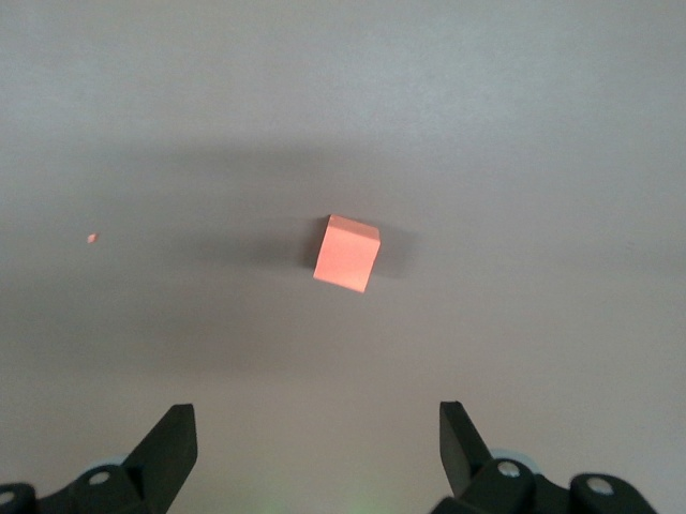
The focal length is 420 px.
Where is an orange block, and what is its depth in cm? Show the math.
Pixel: (351, 243)
Opposite edges: (322, 245), (373, 261)
Size in pixels = √((373 − 322)² + (261 − 245)²) = 53 px
Actual size ≈ 5.7 cm
Depth = focal length × actual size / size in pixels = 420 × 5.7 / 53 = 45.2 cm
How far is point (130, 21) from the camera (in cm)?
43.4
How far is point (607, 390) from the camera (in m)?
0.56
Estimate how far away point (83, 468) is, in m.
0.64
